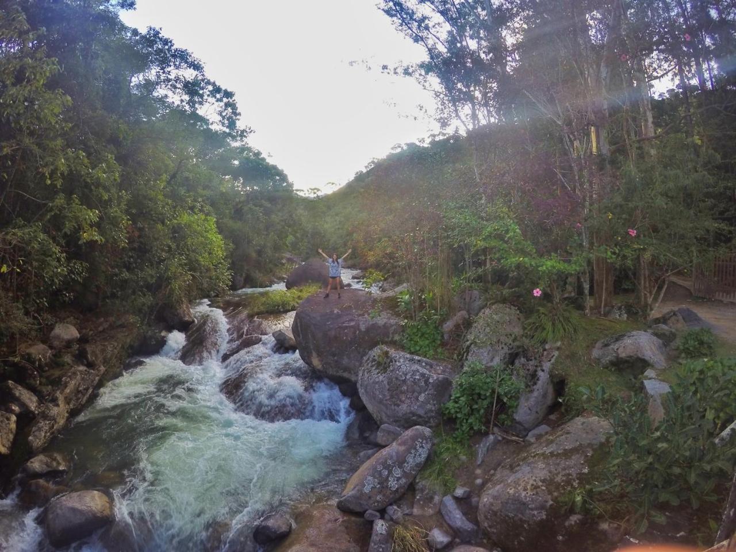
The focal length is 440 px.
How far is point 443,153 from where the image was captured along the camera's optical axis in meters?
16.4

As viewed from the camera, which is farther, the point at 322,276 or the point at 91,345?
the point at 322,276

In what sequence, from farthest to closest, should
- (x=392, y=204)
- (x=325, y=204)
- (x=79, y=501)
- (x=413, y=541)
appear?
(x=325, y=204) > (x=392, y=204) > (x=79, y=501) > (x=413, y=541)

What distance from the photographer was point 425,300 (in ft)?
29.6

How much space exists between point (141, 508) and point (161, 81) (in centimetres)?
1612

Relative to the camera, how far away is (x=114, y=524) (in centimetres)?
600

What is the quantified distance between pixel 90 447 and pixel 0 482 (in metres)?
1.33

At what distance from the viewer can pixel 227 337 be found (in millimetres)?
13680

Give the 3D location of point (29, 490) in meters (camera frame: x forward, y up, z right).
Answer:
(6.61, -3.21, -5.06)

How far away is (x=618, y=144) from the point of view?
27.3 feet

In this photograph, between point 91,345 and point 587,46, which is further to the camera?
point 91,345

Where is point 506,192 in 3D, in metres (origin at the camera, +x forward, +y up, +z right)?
(8.72, 1.64, 2.74)

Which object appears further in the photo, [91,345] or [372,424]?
[91,345]

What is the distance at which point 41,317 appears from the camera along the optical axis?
1002 centimetres

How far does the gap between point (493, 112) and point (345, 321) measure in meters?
7.24

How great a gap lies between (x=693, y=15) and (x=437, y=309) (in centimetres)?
1430

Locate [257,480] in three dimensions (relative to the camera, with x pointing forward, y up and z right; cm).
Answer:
(694, -321, -173)

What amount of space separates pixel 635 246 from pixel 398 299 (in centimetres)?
454

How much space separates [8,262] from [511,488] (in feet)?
30.0

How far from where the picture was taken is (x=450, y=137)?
1522cm

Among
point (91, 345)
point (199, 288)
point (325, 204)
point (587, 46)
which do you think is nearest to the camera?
point (587, 46)

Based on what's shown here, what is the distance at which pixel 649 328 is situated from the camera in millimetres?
7422

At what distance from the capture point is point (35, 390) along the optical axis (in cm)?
873
